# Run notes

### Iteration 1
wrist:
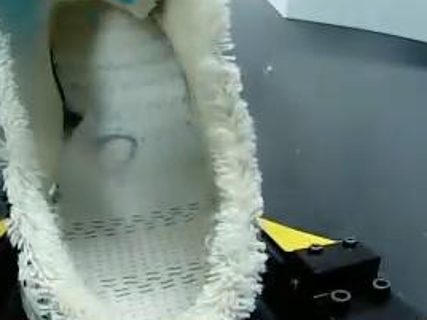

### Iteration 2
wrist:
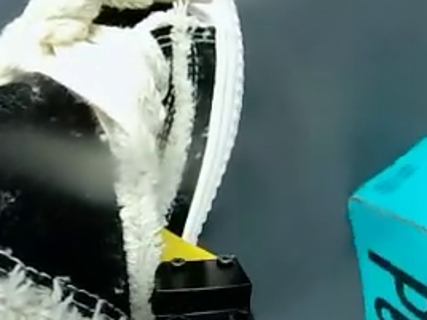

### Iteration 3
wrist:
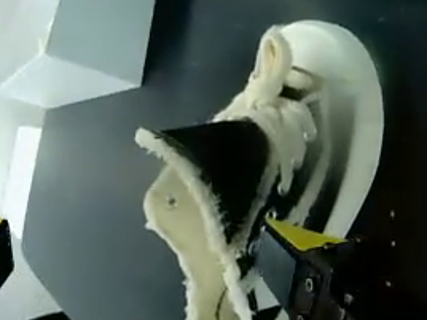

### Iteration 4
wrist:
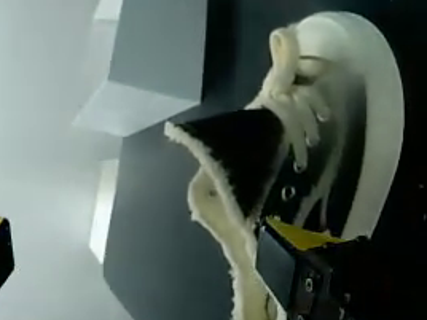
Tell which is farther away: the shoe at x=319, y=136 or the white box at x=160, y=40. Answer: the white box
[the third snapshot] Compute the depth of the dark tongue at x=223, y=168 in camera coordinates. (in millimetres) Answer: 156 mm
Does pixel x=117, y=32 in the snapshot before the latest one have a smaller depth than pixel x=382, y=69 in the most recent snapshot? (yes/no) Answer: no
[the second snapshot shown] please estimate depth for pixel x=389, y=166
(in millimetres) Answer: 312 mm
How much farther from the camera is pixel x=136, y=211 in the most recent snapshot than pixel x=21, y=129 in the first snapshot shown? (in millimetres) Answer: 574 mm
